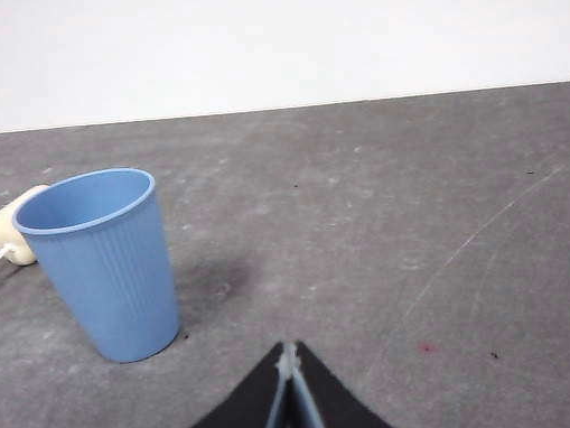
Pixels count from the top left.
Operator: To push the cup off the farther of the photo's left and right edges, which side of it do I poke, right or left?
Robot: left
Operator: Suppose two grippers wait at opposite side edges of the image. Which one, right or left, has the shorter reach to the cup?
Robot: left
